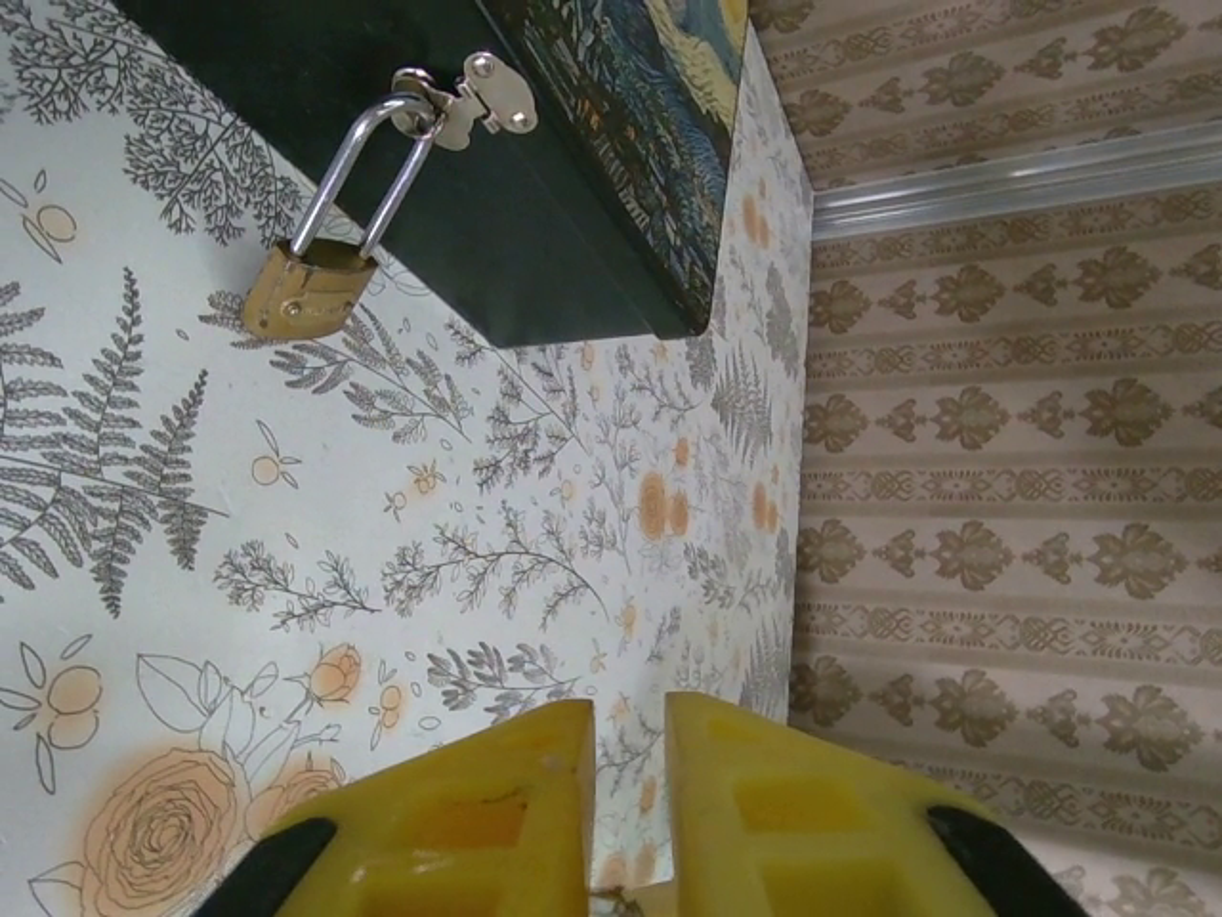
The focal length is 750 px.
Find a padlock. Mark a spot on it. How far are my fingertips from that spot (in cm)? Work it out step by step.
Where the fingertips would meet: at (631, 732), depth ≈ 9.4 cm
Padlock: at (312, 281), depth ≈ 18.8 cm
Ahead = object depth - fingertip depth = 18.8 - 9.4 = 9.4 cm
Right of the fingertips ≈ -7.9 cm
Down from the fingertips ≈ -7.9 cm
Distance = sqrt(ahead^2 + right^2 + down^2) = sqrt(9.4^2 + (-7.9)^2 + (-7.9)^2) = 14.6 cm
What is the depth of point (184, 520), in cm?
18.1
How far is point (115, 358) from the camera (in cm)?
16.7
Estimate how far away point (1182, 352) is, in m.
0.689
